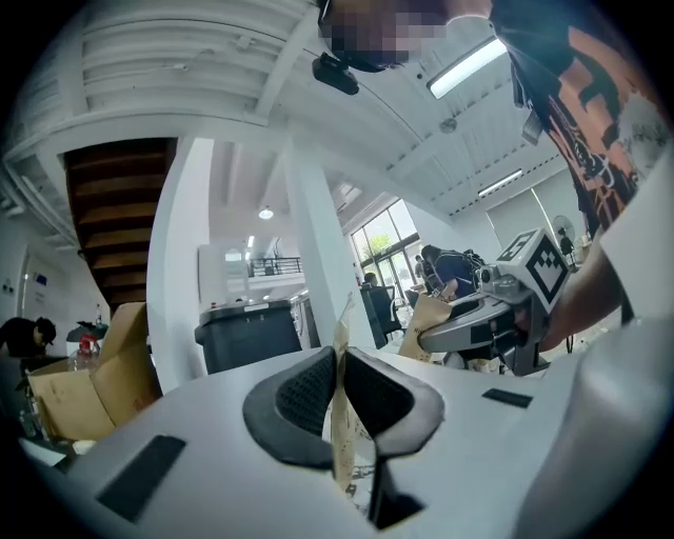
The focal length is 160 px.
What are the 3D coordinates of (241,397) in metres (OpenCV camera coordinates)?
(-0.038, 0.051, 0.046)

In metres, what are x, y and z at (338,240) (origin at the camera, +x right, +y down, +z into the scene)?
(0.001, -0.158, 0.891)

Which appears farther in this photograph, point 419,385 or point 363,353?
point 363,353

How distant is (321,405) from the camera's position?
81mm

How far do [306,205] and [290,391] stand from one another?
880 millimetres

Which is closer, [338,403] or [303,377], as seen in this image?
[303,377]

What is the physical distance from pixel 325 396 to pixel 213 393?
69 mm

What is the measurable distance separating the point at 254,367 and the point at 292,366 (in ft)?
0.067

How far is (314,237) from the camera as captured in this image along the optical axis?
0.806 m

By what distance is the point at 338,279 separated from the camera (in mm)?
823

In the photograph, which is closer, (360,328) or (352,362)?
(352,362)

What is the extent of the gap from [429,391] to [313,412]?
6.6cm

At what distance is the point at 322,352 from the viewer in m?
0.093

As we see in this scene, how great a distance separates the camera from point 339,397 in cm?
9.6

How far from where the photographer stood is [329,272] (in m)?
0.800

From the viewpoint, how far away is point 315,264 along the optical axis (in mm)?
825

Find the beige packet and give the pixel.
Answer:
[339, 420]

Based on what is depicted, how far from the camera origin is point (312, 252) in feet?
2.729
